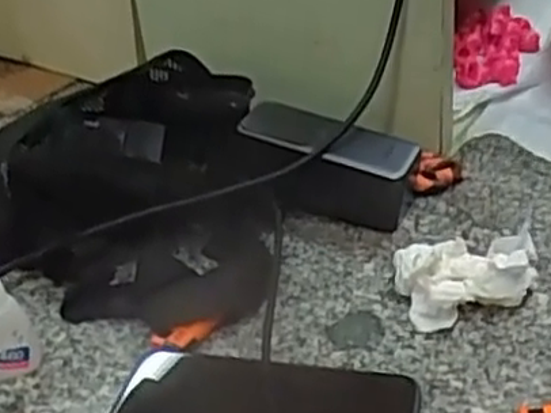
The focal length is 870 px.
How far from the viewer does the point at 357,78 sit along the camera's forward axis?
2.817 feet

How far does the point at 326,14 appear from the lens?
0.80m

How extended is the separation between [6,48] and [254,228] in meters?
0.45

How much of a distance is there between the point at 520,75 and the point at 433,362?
382 mm

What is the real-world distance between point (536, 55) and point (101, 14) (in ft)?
1.41

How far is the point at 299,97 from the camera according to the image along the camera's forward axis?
68.2 centimetres

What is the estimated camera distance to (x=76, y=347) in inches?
21.65

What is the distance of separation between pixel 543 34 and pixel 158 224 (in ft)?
1.56

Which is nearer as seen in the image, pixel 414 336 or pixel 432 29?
pixel 414 336

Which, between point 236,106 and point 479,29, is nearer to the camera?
point 236,106

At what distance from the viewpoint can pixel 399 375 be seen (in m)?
0.50

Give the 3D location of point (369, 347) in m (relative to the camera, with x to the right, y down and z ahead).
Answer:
(0.057, 0.085, 0.525)

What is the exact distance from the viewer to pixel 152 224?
0.60 metres

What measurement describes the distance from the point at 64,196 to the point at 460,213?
0.28m

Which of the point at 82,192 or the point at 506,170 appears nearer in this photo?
the point at 82,192

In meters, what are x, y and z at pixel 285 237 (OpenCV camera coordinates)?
(0.008, 0.022, 0.631)

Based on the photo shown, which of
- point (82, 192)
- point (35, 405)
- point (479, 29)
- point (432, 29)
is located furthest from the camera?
point (479, 29)

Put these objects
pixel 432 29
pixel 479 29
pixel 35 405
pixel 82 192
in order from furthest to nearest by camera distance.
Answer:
pixel 479 29 → pixel 432 29 → pixel 82 192 → pixel 35 405

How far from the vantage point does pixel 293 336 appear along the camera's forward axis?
0.54 m

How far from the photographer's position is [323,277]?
1.937 feet

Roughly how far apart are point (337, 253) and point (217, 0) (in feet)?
1.07

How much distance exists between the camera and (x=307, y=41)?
83.5 centimetres

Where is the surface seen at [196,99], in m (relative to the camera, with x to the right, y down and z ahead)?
(-0.063, -0.085, 0.705)
